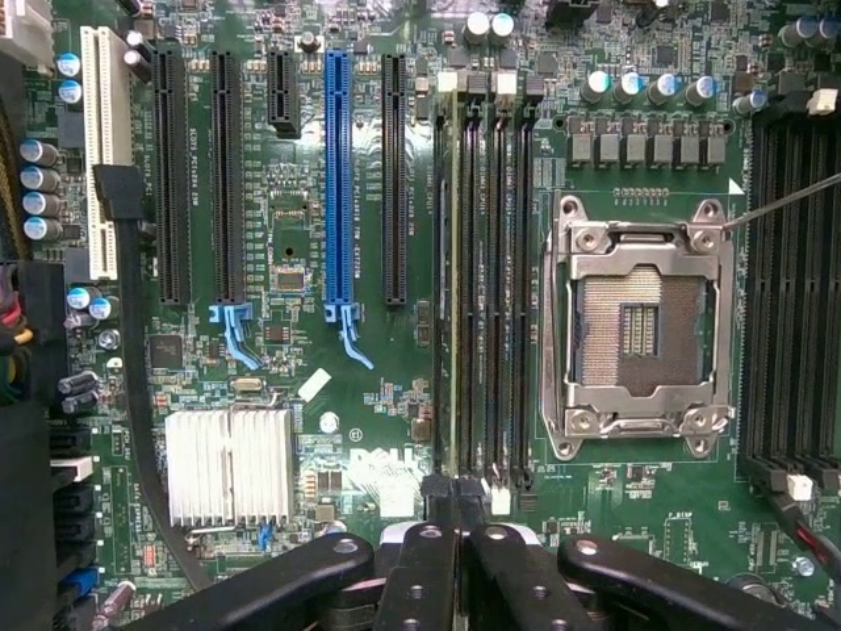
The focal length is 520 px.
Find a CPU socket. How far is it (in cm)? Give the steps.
Location: (637, 295)
Edges: (635, 436), (637, 223)
Size in the image = sqrt((637 - 635)^2 + (436 - 223)^2) = 213 px
True size: about 8.3 cm
Depth = focal length * true size / size in the image = 520 * 8.3 / 213 = 20.3 cm
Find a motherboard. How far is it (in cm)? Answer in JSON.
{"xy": [436, 243], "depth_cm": 19.7}
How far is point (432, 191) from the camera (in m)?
0.196
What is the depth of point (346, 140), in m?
0.186
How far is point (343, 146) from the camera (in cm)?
18.6
